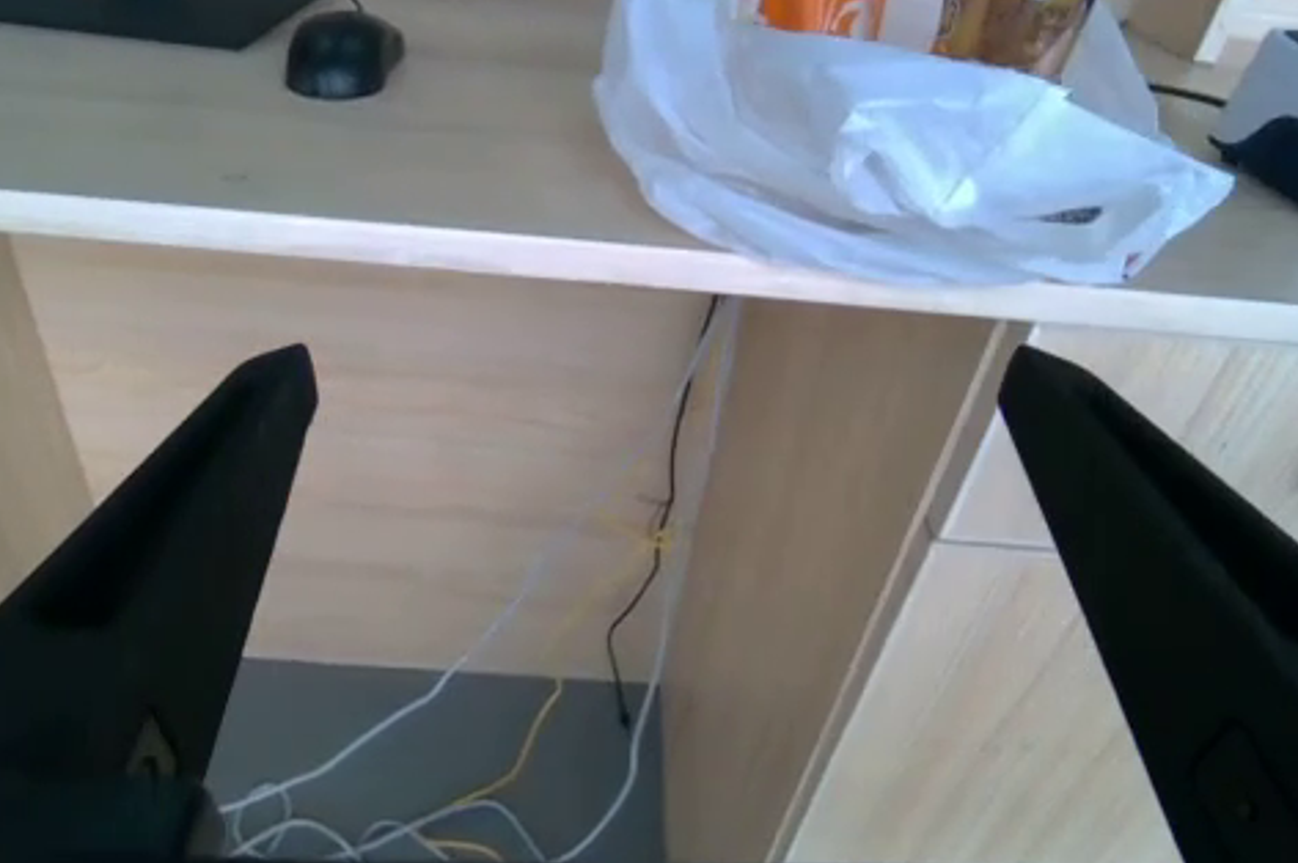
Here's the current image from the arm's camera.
- estimated depth of the mouse at 345,48 (mm): 450
- estimated width of the mouse at 345,48 (mm): 59
- distance the bag at 878,160 to the mouse at 345,48 (mm): 304
- the bag at 878,160 camera range (mm): 260
